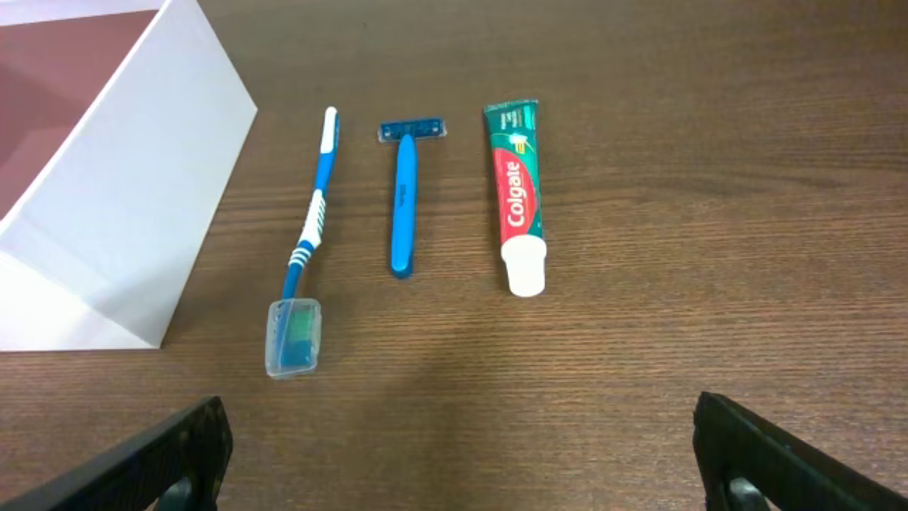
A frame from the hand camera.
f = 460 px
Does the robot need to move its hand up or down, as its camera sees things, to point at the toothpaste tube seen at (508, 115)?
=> Up
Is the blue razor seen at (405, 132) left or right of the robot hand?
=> Left
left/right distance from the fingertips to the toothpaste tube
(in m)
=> 0.035 metres right
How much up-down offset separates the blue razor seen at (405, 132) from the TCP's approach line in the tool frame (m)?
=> 0.018 metres up
